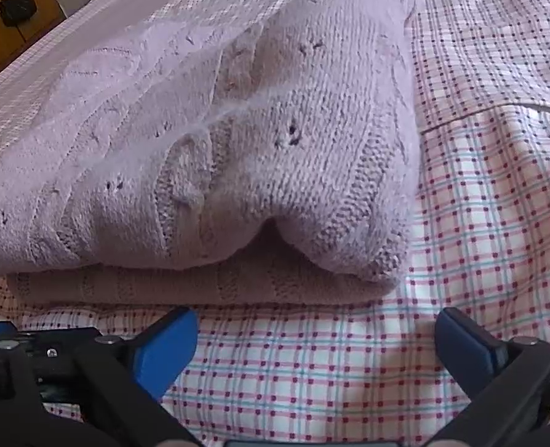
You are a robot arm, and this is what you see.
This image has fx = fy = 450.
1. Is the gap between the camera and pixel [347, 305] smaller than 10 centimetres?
No
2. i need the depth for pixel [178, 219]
16.1 centimetres
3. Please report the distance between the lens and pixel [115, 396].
7.4 centimetres
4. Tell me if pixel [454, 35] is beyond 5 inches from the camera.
Yes
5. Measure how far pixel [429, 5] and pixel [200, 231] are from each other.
31.2 centimetres
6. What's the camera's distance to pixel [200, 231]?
15.6 centimetres
